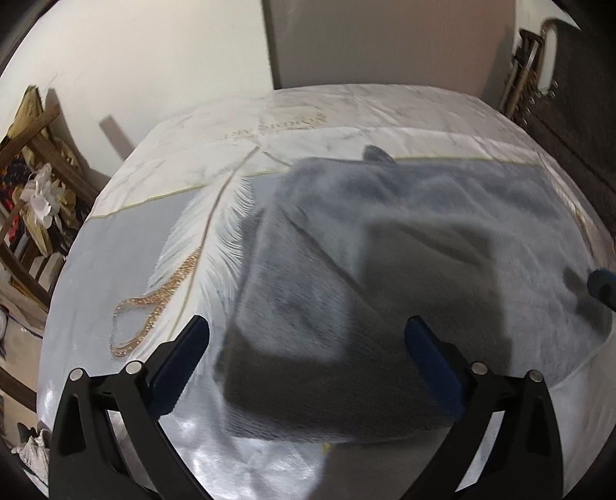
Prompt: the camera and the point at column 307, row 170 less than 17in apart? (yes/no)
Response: yes

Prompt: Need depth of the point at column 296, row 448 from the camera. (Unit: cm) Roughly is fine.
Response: 11cm

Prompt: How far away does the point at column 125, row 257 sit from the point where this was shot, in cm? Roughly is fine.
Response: 22cm

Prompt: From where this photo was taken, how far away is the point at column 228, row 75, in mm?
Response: 462mm

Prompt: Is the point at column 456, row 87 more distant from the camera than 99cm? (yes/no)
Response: no

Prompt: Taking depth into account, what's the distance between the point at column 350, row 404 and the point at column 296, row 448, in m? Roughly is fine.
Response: 0.06m

